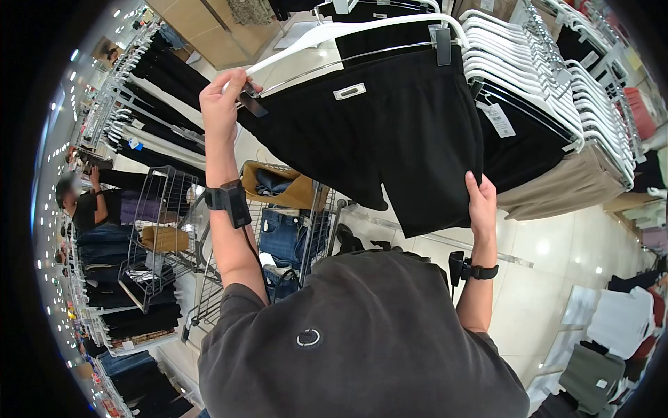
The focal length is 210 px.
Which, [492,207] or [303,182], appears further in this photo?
[303,182]

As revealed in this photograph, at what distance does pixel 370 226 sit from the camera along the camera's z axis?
4.789 feet

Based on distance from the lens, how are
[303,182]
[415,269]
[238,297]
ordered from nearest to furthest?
1. [238,297]
2. [415,269]
3. [303,182]

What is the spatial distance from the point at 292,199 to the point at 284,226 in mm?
235

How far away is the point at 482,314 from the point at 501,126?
0.429m

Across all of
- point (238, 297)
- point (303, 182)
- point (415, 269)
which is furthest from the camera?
point (303, 182)

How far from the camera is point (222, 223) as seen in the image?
0.946 feet

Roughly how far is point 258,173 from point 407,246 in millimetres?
1086

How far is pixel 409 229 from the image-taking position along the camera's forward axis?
2.081 feet

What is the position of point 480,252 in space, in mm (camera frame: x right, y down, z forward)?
(233, 69, 353)

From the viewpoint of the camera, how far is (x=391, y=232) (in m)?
1.471

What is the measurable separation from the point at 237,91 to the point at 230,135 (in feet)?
0.227

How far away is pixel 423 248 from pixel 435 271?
1.031 meters

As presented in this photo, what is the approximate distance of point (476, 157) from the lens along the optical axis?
1.055 ft

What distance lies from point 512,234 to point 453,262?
1504 millimetres

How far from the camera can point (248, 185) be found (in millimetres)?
789

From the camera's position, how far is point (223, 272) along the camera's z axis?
0.301 metres

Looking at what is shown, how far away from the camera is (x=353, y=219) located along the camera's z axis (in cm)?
152.8

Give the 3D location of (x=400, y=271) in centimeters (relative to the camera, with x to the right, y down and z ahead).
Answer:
(7.9, 10.4, 38.7)

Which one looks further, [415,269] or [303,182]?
[303,182]

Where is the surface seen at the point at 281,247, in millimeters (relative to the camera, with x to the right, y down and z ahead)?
(-343, 138, 911)

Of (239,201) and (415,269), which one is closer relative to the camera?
(239,201)

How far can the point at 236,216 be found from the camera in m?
0.271
